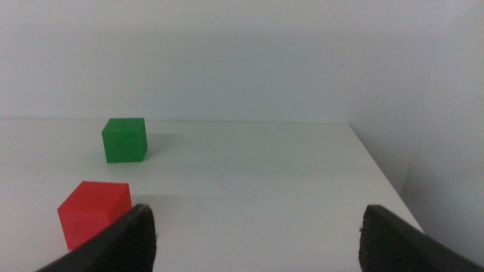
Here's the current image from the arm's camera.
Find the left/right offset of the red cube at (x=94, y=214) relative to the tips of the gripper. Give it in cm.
Left: 14.9 cm

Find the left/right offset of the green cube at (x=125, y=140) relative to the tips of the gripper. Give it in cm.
Left: 17.8 cm

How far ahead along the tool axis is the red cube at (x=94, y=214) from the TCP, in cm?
About 18.4 cm

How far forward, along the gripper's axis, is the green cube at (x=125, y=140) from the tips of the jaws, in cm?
About 36.2 cm

